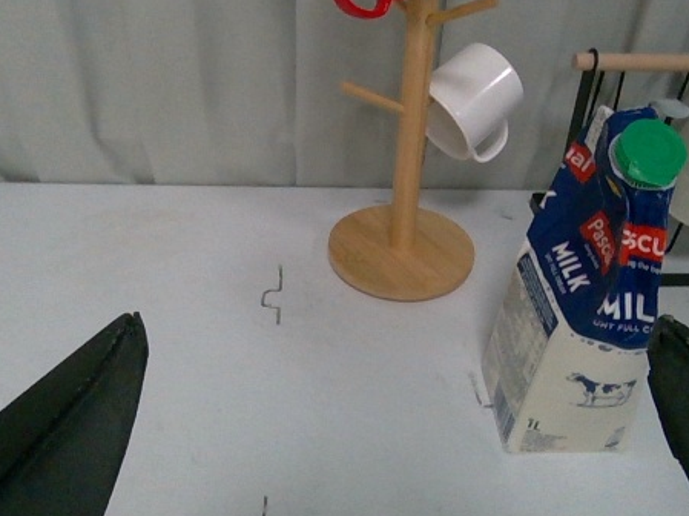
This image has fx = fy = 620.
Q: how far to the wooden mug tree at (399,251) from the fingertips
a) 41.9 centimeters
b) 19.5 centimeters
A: a) 41.9 centimeters
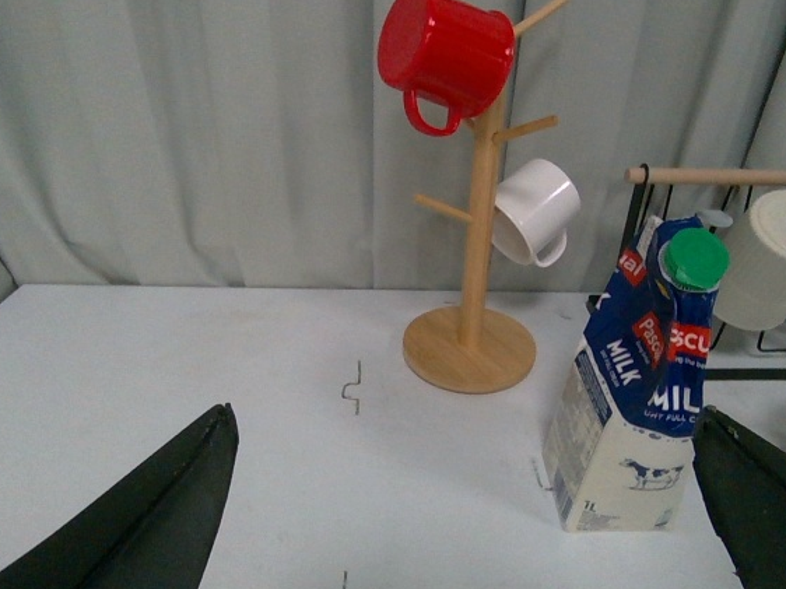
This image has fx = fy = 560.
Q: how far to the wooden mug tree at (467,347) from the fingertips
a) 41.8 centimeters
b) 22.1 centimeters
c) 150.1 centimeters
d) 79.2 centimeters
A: a) 41.8 centimeters
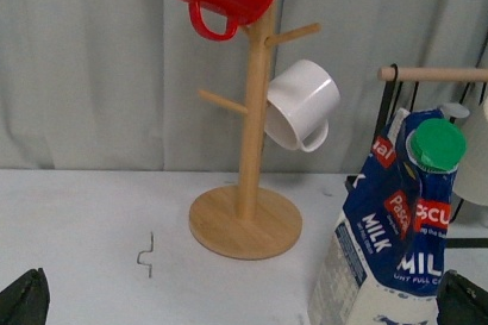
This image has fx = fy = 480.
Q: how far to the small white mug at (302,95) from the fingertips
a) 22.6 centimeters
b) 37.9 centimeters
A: b) 37.9 centimeters
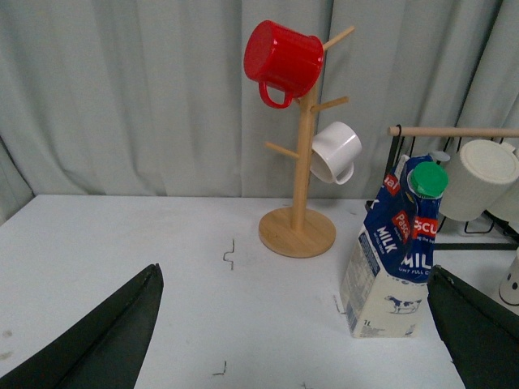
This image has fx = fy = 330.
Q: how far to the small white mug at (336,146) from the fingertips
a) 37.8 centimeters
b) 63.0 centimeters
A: a) 37.8 centimeters
